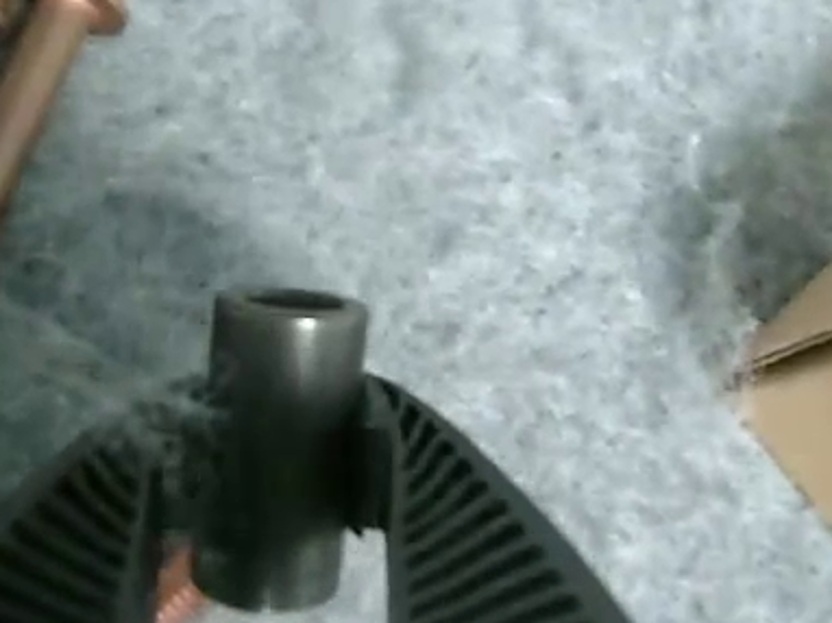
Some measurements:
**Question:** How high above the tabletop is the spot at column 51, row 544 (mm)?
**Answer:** Relative to the tabletop, the height of the spot at column 51, row 544 is 53 mm.

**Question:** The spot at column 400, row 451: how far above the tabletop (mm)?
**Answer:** Measured up from the tabletop, the spot at column 400, row 451 is at 46 mm.

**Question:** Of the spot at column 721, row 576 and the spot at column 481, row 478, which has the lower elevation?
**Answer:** The one that's lower is the spot at column 721, row 576.

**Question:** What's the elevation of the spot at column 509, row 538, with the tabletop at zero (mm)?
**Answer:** Measured up from the tabletop, the spot at column 509, row 538 is at 58 mm.

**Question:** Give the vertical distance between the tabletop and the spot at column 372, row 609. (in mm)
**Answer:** Measured up from the tabletop, the spot at column 372, row 609 is at 0 mm.

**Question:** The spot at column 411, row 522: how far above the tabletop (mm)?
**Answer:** Measured up from the tabletop, the spot at column 411, row 522 is at 52 mm.

